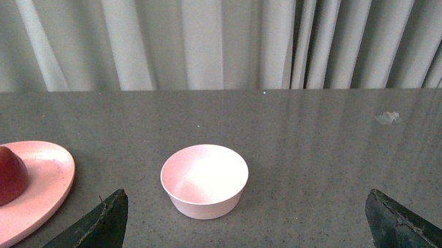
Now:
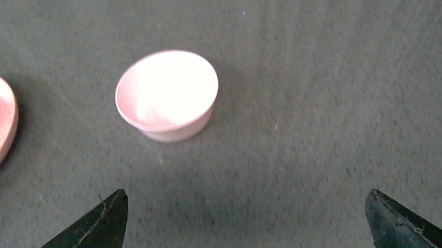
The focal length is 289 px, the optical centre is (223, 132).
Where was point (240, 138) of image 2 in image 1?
[263, 224]
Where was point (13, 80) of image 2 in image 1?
[71, 154]
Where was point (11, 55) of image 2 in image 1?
[73, 135]
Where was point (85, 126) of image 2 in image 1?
hidden
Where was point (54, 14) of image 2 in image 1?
[114, 109]
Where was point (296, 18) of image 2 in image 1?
[314, 132]
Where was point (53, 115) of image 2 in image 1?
[99, 185]
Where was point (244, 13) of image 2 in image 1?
[269, 124]
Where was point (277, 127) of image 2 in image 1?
[297, 218]
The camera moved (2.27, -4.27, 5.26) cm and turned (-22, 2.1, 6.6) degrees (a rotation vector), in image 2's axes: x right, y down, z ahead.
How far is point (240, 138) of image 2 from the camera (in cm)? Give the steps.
In image 1: (263, 224)
Lens distortion: small
With the camera's turn undone = (263, 224) rotated by (22, -2.1, -6.6) degrees = (254, 106)
Parallax in y = 106 - 138 = -32 px
Pixels from centre = 106 - 132 = -26 px
Depth = (focal length · move down - pixels from centre · move ahead) / parallax = (289 · (-4.27) - (-26) · 5.26) / (-32) = (-1234.03 - (-136.76)) / (-32) = -1097.27 / (-32) = 34.3 cm
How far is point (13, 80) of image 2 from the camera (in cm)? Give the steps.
In image 1: (71, 154)
Lens distortion: small
With the camera's turn undone = (71, 154) rotated by (22, -2.1, -6.6) degrees = (49, 59)
Parallax in x = 49 - 13 = 36 px
Pixels from centre = 49 - 223 = -174 px
Depth = (focal length · move right - pixels from centre · move ahead) / parallax = (289 · 2.27 - (-174) · 5.26) / 36 = (656.03 - (-915.24)) / 36 = 1571.27 / 36 = 43.6 cm
